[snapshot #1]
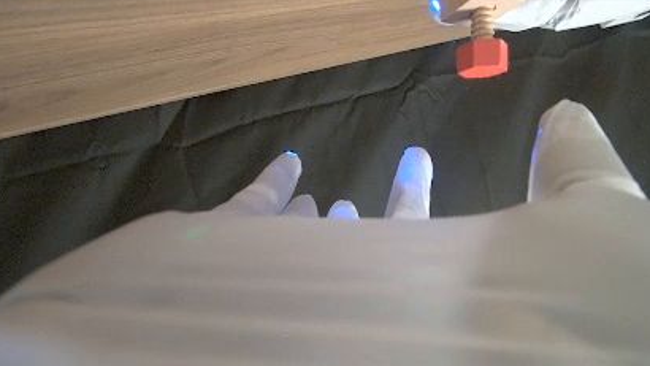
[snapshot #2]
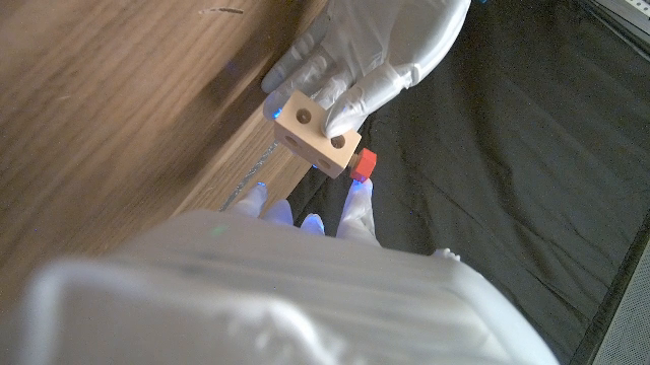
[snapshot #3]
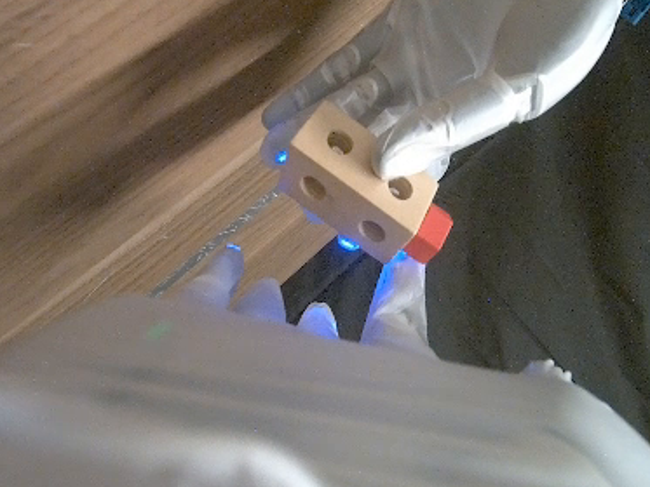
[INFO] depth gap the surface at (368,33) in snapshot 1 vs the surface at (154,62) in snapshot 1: 11 centimeters.
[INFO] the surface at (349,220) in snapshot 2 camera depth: 13 centimeters.
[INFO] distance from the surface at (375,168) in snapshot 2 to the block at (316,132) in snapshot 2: 48 centimeters.
